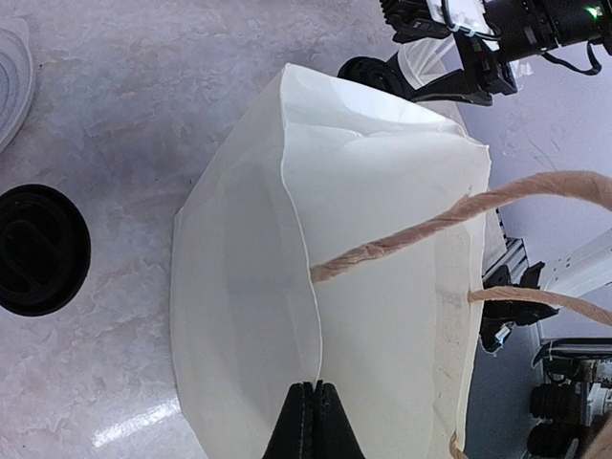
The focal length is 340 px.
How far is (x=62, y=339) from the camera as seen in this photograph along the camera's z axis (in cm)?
25.4

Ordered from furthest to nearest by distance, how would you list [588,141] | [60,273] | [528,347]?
[528,347] > [588,141] > [60,273]

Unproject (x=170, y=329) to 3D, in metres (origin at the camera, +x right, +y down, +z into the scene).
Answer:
(-0.133, 0.097, 0.302)

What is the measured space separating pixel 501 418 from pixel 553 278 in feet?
1.172

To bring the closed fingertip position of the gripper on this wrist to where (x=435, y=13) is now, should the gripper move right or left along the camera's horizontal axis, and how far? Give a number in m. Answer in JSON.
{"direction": "right", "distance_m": 0.086}

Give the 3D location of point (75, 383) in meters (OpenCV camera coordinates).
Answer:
(-0.226, 0.150, 0.251)

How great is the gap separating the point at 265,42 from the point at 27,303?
41.4 centimetres

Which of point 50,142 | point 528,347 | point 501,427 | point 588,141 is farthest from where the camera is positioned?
point 528,347

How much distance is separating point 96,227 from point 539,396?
2.990 ft

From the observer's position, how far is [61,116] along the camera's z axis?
0.278 meters

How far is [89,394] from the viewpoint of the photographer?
0.256 m

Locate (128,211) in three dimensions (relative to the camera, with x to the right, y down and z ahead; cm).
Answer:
(-17.9, -1.8, 30.6)

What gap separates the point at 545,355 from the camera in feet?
2.112

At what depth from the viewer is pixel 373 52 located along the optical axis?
1.690 feet

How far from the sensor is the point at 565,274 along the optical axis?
1.270ft

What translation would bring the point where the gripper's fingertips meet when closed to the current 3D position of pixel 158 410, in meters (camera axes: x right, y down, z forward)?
(-0.152, 0.133, 0.192)

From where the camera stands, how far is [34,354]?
23.6cm

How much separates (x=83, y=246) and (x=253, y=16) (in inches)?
15.35

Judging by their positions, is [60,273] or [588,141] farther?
[588,141]

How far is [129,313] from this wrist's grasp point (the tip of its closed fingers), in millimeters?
265

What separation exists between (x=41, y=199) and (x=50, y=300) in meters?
0.066

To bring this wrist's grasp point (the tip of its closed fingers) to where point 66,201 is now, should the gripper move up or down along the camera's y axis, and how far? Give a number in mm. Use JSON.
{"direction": "up", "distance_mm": 70}

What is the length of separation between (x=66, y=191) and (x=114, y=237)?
0.231 feet

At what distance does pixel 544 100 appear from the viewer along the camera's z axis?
1.702 ft

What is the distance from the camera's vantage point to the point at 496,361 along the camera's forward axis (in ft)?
1.830

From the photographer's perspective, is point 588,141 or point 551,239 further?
point 551,239
